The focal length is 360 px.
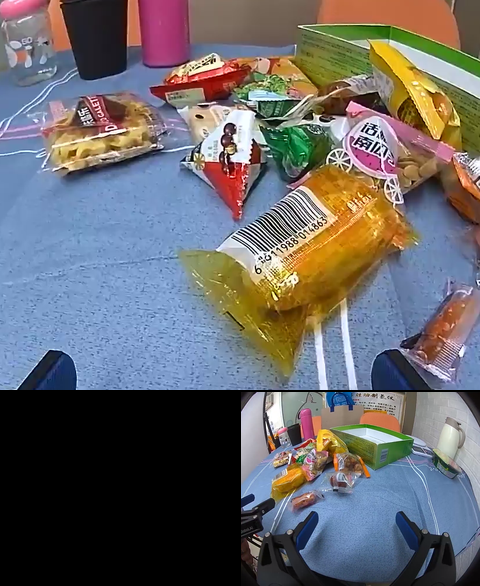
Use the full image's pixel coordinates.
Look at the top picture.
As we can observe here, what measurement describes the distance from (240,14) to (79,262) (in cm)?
80.0

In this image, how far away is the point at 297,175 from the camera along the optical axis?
22.2 centimetres

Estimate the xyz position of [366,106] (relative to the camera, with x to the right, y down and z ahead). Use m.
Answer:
(0.096, -0.069, 0.257)

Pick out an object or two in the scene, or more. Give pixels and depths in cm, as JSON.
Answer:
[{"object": "small orange sachet", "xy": [446, 325], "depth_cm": 13.2}, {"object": "yellow packet", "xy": [299, 264], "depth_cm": 13.8}, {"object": "desk", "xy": [49, 305], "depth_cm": 15.6}, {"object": "waffle packet", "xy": [98, 129], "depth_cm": 24.0}]

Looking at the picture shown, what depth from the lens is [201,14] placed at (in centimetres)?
81.1

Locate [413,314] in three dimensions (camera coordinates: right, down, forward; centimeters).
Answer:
(8.9, 5.8, 16.0)

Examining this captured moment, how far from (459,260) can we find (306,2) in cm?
79.5

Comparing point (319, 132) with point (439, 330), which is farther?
point (319, 132)

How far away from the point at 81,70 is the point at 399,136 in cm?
38.1

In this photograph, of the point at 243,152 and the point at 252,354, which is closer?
the point at 252,354

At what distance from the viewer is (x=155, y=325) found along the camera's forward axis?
0.152 metres

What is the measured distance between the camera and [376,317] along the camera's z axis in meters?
0.159

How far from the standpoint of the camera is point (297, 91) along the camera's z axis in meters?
0.284

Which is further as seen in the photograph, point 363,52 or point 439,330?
point 363,52

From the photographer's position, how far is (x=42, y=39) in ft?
1.308

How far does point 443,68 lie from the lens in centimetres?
42.6

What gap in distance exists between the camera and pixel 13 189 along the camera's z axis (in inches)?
9.13

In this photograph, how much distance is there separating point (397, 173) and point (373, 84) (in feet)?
0.311
